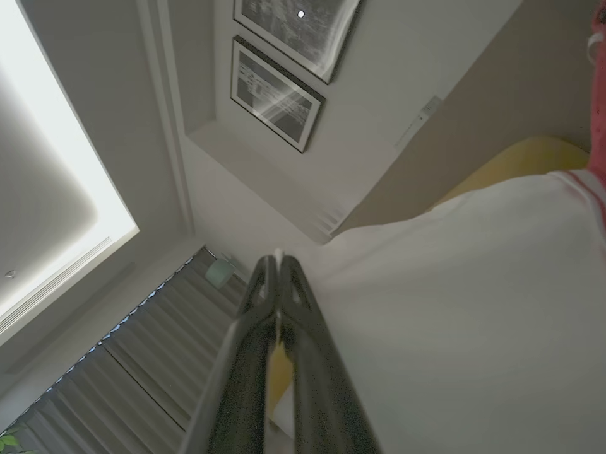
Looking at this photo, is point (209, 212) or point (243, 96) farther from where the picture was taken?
point (209, 212)
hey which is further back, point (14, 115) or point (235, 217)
point (235, 217)
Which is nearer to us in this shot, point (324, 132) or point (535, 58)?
point (535, 58)
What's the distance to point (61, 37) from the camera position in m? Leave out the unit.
1.30
